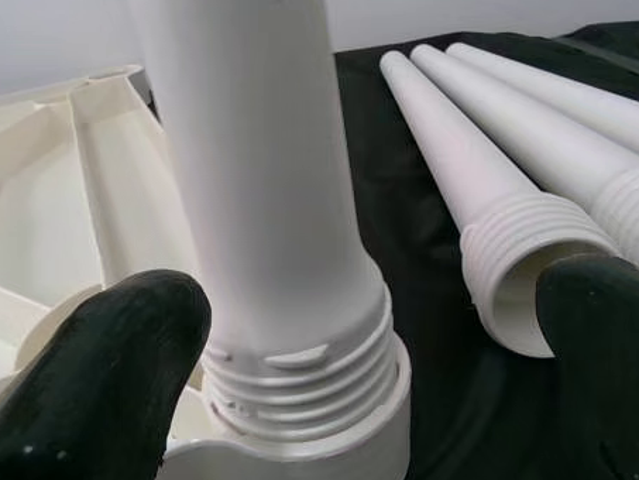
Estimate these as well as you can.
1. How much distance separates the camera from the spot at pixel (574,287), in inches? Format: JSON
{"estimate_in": 3.5}
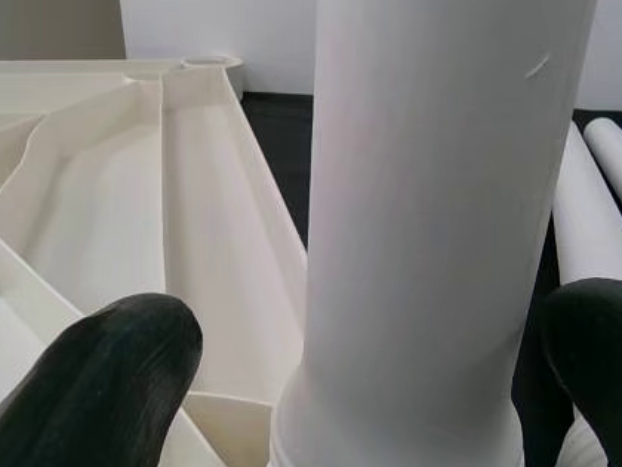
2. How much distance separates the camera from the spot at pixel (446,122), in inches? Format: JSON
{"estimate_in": 2.7}
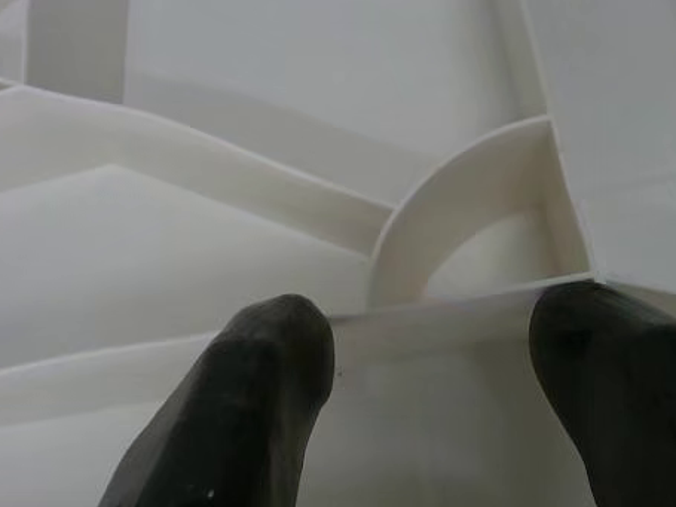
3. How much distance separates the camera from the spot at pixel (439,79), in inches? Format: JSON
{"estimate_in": 6.0}
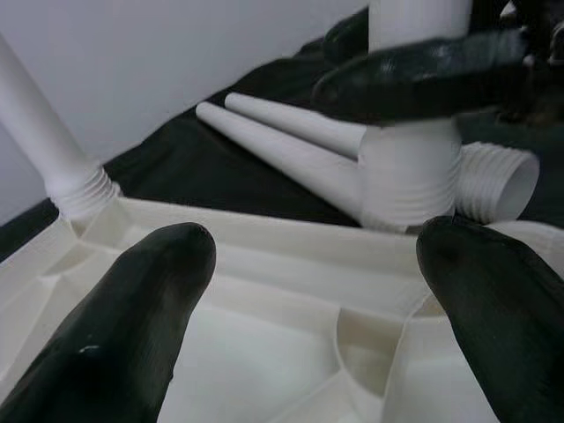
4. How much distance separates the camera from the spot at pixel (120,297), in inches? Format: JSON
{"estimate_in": 2.4}
